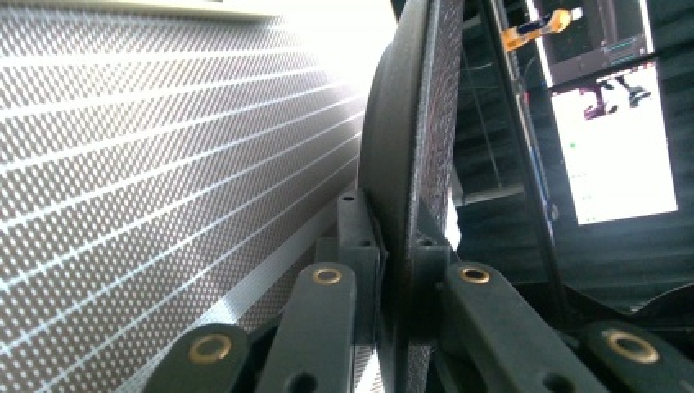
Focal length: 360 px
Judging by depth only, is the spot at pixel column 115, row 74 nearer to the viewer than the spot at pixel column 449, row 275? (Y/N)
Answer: N.
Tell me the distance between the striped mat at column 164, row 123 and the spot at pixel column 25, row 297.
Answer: 6.7 centimetres.
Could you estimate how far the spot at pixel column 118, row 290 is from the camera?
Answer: 10.4 centimetres.
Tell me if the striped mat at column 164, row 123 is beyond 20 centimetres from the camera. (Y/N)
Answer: N.
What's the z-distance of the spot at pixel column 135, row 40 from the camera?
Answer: 12.3 centimetres.
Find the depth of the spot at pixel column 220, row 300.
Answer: 13.4 centimetres.
